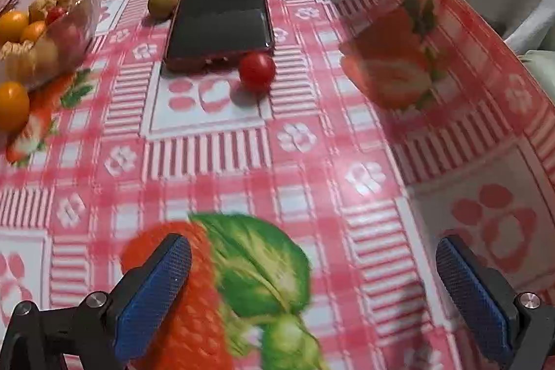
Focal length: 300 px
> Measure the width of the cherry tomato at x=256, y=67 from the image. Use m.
0.020 m
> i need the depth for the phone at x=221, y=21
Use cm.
19.4 cm
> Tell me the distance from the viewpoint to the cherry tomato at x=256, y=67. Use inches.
6.2 in
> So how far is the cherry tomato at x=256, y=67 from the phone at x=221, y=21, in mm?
67 mm
